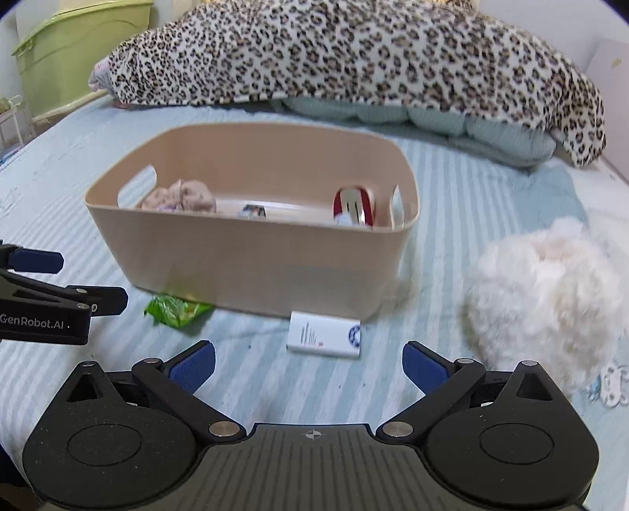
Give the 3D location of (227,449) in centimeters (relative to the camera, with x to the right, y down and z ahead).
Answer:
(-1.7, 3.5, 5.1)

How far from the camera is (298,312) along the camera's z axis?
0.255 metres

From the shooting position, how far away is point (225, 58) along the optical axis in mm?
552

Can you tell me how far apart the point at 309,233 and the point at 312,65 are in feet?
1.818

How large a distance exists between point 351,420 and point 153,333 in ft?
0.637

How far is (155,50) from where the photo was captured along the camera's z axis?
590 mm

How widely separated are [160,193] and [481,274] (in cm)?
34.3

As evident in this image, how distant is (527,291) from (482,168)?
0.445 metres

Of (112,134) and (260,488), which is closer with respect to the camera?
(260,488)

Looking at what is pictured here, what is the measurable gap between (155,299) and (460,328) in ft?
0.976

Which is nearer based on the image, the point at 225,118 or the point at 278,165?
the point at 278,165

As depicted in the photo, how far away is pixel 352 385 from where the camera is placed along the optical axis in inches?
9.02

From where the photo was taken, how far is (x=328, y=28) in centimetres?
46.3

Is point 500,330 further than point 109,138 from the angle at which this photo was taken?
No

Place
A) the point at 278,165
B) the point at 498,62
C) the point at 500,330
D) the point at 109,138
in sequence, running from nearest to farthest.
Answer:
the point at 500,330 < the point at 278,165 < the point at 498,62 < the point at 109,138

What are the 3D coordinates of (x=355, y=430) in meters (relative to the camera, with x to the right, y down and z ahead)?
(0.010, 0.034, 0.058)

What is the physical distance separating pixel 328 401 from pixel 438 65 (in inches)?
24.89

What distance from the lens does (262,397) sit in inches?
8.57

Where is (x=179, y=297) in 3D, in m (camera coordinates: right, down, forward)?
(-0.130, 0.020, 0.266)

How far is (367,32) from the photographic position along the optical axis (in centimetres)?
44.8

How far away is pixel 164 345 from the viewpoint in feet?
0.786

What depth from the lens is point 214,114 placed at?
62.6 cm

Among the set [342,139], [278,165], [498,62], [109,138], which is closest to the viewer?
[342,139]
